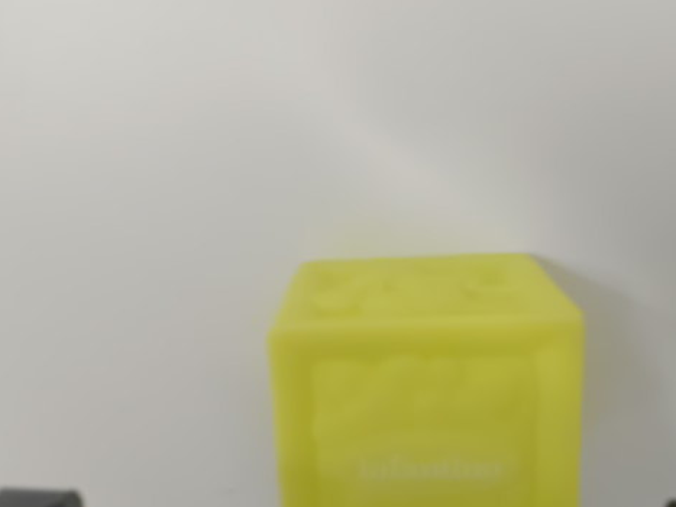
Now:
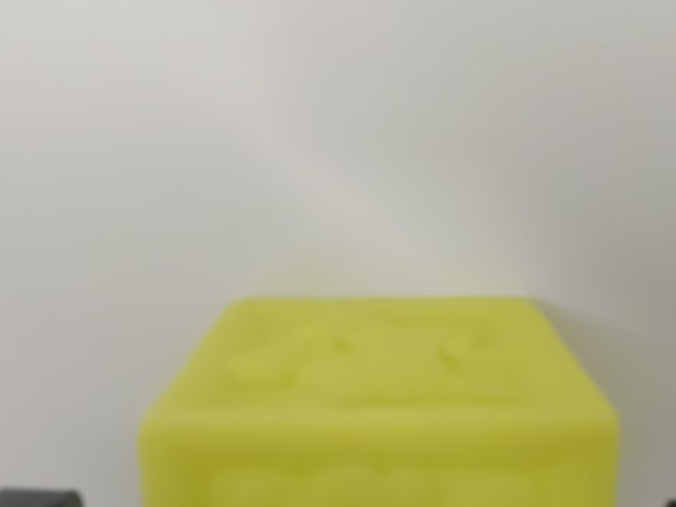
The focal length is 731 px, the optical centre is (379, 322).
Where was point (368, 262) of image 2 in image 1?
[400, 231]
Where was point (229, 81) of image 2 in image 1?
[292, 97]
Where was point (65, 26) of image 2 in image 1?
[171, 61]
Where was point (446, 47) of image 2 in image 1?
[454, 65]
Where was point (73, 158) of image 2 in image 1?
[176, 160]
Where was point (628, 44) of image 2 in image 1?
[591, 57]
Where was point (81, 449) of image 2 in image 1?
[183, 384]
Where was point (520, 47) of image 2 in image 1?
[510, 63]
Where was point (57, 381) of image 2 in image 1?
[165, 331]
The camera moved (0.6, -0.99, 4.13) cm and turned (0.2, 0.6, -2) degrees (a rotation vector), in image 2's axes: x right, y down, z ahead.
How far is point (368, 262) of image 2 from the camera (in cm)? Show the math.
Match in image 1: (400, 231)
Lens distortion: small
Corrected for the turn = (400, 231) rotated by (-0.2, -0.6, 2) degrees = (395, 234)
Parallax in y = 234 − 262 = -28 px
Pixels from centre = 234 − 322 = -88 px
Depth = (focal length × move down − pixels from centre × move ahead) ÷ parallax = (731 × (-0.99) − (-88) × 4.13) ÷ (-28) = (-723.69 − (-363.44)) ÷ (-28) = -360.25 ÷ (-28) = 12.9 cm
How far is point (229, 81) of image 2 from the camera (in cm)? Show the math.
Match in image 1: (292, 97)
Lens distortion: small
Corrected for the turn = (292, 97) rotated by (-0.2, -0.6, 2) degrees = (292, 96)
Parallax in x = 292 − 229 = 63 px
Pixels from centre = 292 − 379 = -87 px
Depth = (focal length × move right − pixels from centre × move ahead) ÷ parallax = (731 × 0.6 − (-87) × 4.13) ÷ 63 = (438.6 − (-359.31)) ÷ 63 = 797.91 ÷ 63 = 12.7 cm
